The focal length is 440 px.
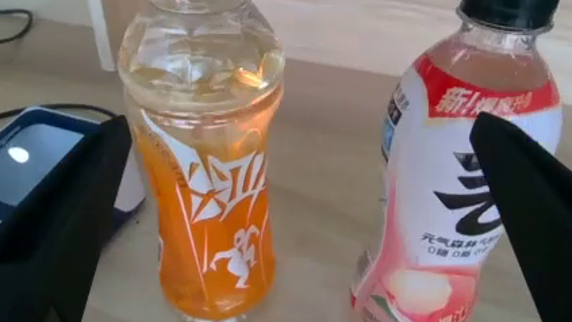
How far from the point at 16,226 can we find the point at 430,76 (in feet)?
0.48

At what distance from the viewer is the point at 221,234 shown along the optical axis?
0.22 metres

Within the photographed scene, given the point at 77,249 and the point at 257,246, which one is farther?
the point at 257,246

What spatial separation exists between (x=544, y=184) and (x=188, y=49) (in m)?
0.13

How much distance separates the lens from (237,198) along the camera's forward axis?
0.687ft

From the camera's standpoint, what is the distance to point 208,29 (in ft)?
0.56

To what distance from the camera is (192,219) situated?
21.1 centimetres

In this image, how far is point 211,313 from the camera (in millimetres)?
249

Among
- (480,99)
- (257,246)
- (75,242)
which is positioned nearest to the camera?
(75,242)

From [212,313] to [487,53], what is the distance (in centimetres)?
19.0

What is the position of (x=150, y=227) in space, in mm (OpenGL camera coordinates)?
(-98, -49, -320)

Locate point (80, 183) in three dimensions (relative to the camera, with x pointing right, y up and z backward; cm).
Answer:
(-4.4, -0.5, -9.2)

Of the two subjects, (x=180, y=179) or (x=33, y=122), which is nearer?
(x=180, y=179)

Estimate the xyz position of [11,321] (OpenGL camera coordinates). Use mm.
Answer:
(-41, -24, -65)

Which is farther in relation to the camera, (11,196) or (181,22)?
(11,196)

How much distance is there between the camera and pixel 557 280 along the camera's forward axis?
3.52 inches

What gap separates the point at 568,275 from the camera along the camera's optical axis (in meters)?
0.09

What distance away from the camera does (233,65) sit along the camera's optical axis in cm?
17.5

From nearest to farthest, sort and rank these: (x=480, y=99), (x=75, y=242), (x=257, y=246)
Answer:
(x=75, y=242)
(x=480, y=99)
(x=257, y=246)

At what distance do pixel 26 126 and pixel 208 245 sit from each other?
0.20m

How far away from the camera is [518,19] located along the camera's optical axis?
0.15 metres

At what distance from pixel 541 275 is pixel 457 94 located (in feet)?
0.27

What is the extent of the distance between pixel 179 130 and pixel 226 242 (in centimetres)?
7.0
